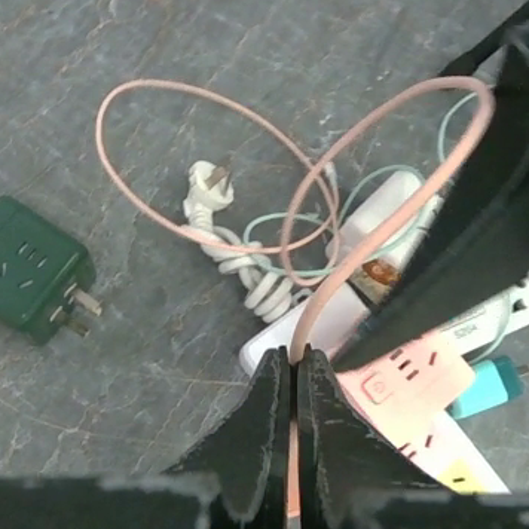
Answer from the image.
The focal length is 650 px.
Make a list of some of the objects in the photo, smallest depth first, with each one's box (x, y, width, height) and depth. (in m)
teal plug: [447, 357, 76, 62], 0.383 m
white cable: [183, 160, 120, 164], 0.389 m

